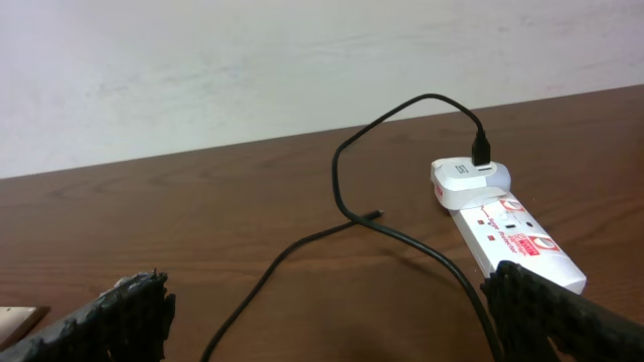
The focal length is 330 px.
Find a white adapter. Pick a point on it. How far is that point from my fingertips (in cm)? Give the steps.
Where the fingertips would meet: at (318, 299), depth ≈ 9.5 cm
White adapter: at (504, 234), depth ≈ 28.7 cm
Forward = object depth - fingertip depth = 28.7 - 9.5 = 19.2 cm
Right of the fingertips ≈ 16.4 cm
Down from the fingertips ≈ 1.4 cm
Straight-line distance = √(forward² + right² + down²) = √(19.2² + 16.4² + 1.4²) = 25.3 cm
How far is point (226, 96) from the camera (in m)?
0.59
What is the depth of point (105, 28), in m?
0.53
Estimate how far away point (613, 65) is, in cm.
54.8
